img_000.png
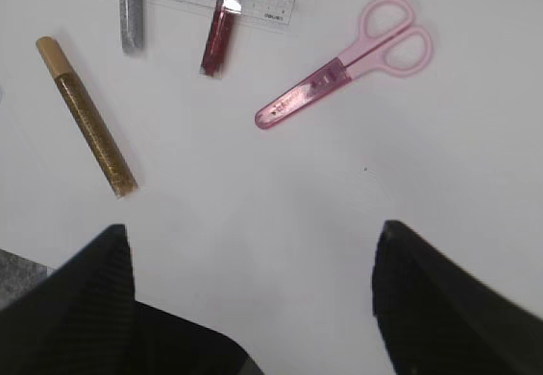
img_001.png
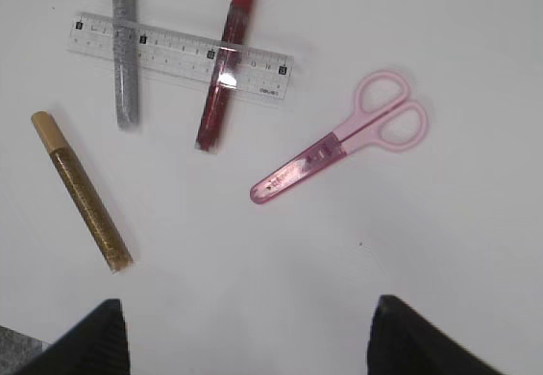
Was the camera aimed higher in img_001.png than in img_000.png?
Yes
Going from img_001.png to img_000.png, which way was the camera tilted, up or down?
Down
